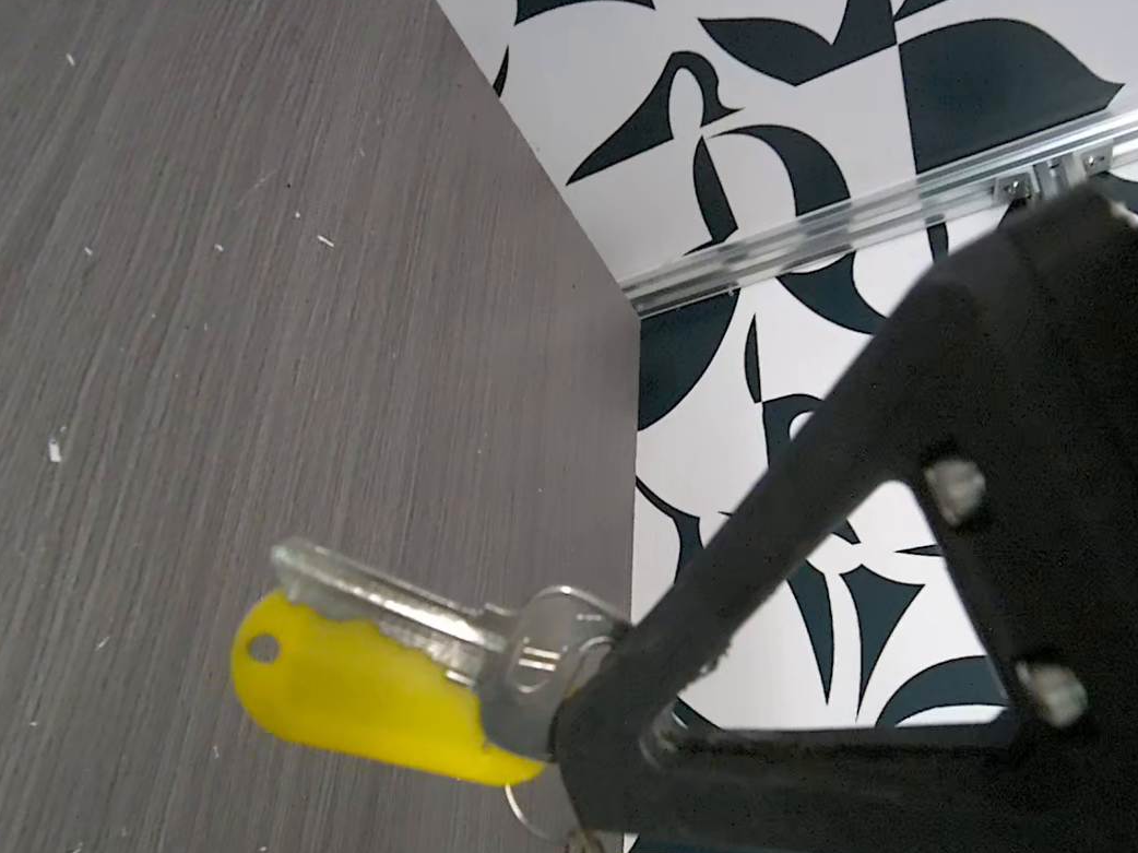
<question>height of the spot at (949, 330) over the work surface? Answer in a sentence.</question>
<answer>Its height is 268 millimetres.</answer>
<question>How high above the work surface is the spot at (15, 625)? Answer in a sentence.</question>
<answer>It's 0 millimetres up.</answer>
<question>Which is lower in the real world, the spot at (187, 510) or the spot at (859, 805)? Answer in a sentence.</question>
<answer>It's the spot at (187, 510).</answer>
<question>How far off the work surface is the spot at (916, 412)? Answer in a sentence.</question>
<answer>Its height is 264 millimetres.</answer>
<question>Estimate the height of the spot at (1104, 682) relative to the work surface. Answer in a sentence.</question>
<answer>Its height is 276 millimetres.</answer>
